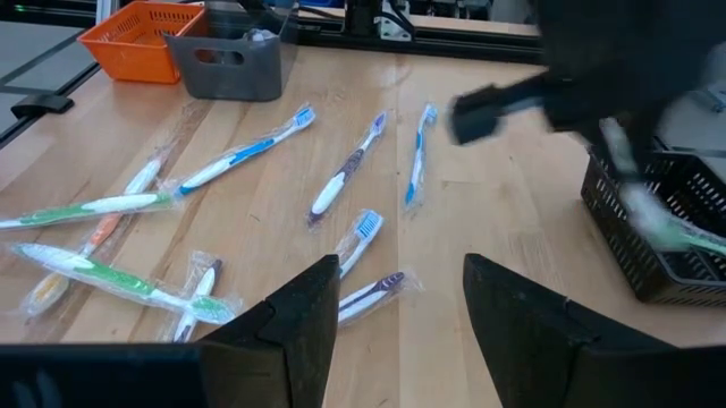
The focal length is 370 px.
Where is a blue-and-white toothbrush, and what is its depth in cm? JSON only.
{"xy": [243, 152], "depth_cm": 39.0}
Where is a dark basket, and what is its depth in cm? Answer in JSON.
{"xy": [676, 278], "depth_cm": 25.6}
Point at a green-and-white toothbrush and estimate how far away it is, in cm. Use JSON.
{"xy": [64, 262], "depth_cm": 26.7}
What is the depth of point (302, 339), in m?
0.066
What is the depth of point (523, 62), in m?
0.602
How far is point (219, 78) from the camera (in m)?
0.450
